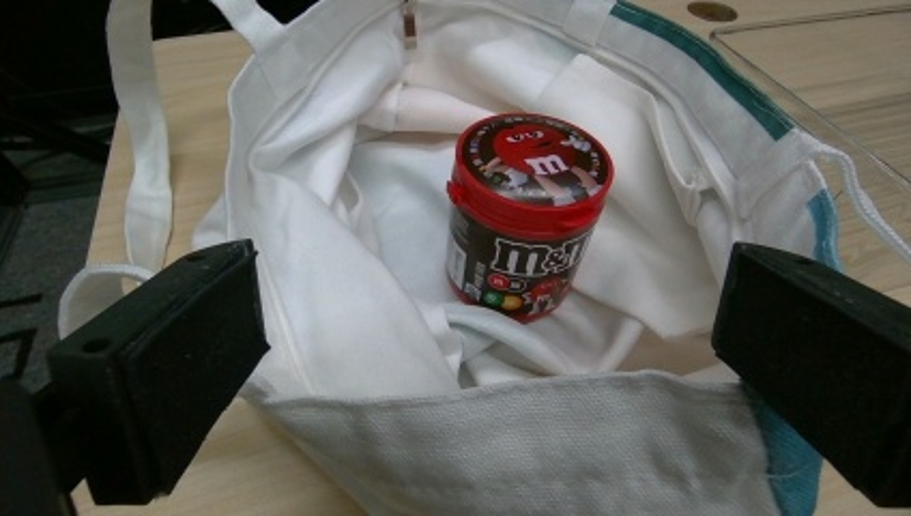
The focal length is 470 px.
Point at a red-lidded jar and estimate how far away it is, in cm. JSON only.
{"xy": [533, 170], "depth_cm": 17.8}
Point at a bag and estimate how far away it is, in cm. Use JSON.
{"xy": [467, 413], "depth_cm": 10.7}
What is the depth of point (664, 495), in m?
0.10
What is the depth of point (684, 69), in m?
0.24
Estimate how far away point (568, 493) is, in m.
0.11
